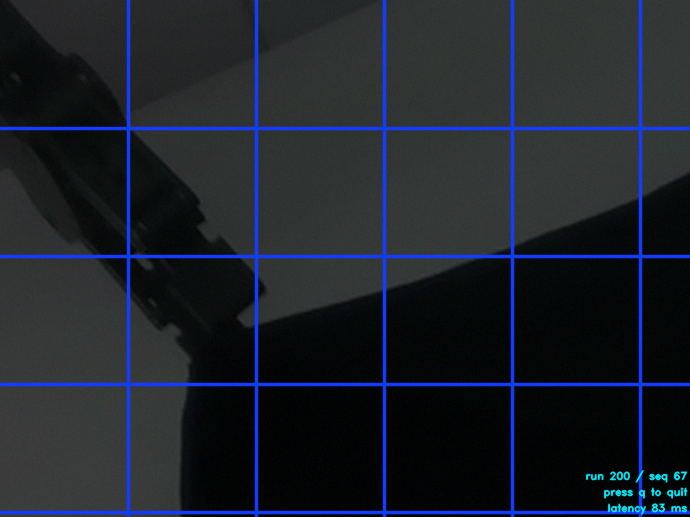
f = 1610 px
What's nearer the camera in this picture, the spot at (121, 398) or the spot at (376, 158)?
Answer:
spot at (121, 398)
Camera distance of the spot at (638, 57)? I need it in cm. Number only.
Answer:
62.4
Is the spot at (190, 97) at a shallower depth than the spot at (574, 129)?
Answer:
No.
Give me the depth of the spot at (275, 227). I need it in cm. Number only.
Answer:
60.1
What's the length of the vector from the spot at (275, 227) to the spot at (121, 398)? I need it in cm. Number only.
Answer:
10.4
